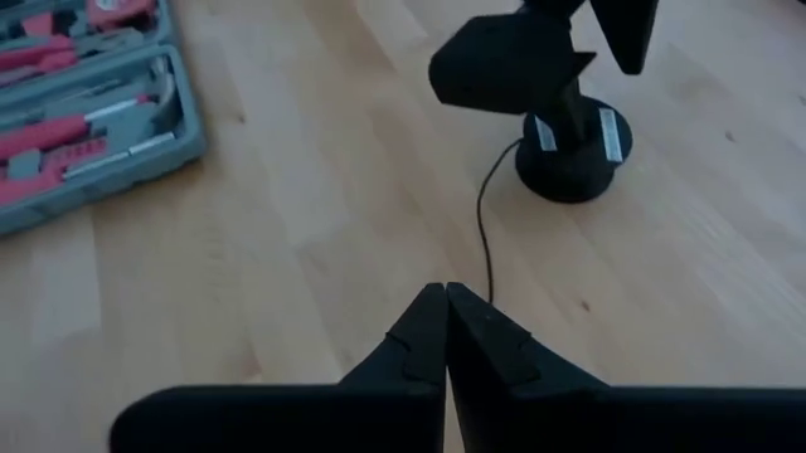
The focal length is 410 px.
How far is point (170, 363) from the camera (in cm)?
24.0
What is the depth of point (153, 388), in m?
0.23
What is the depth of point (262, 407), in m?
0.04
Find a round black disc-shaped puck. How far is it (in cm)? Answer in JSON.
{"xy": [569, 175], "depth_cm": 25.8}
